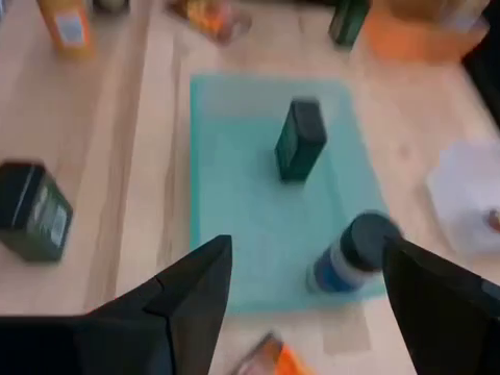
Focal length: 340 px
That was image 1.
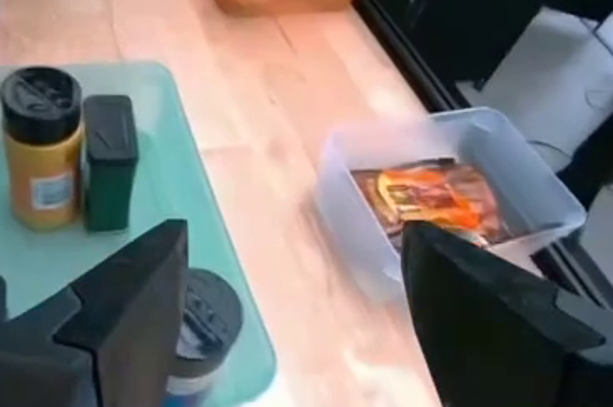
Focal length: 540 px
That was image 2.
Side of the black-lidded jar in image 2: left.
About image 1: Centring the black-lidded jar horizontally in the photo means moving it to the left.
